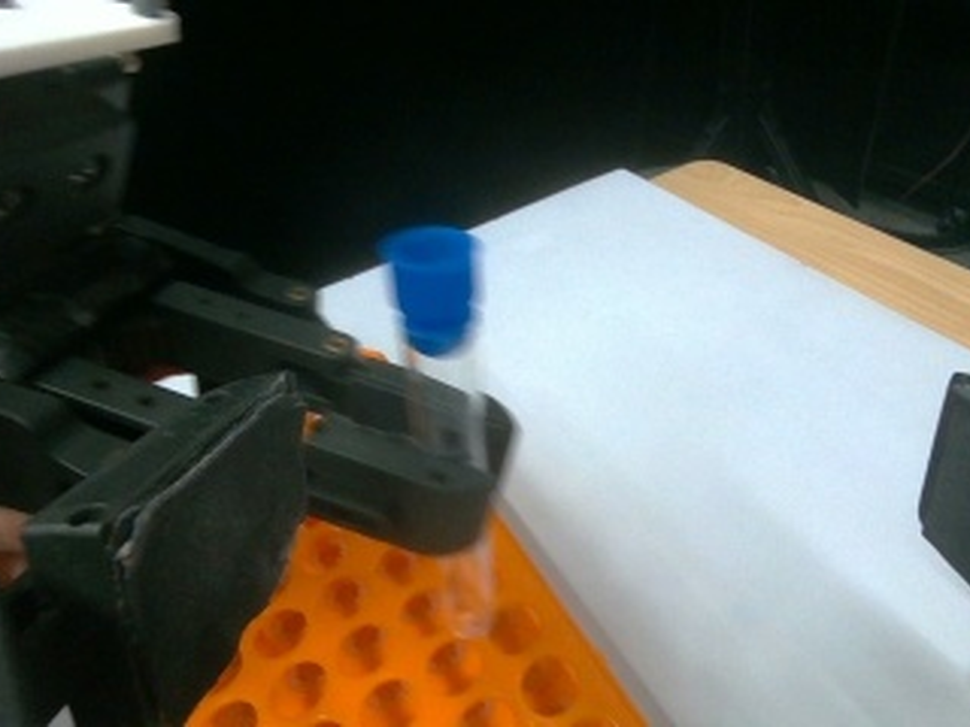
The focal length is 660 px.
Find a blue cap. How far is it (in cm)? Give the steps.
Location: (425, 252)
Opposite edges: (422, 228), (457, 344)
Apparent span = sqrt((457 - 422)^2 + (344 - 228)^2) = 121 px
Real span: about 2.1 cm
Depth = focal length * real span / apparent span = 660 * 2.1 / 121 = 11.5 cm
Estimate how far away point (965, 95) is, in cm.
124.9
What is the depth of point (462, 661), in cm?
21.1
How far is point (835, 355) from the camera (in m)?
0.365
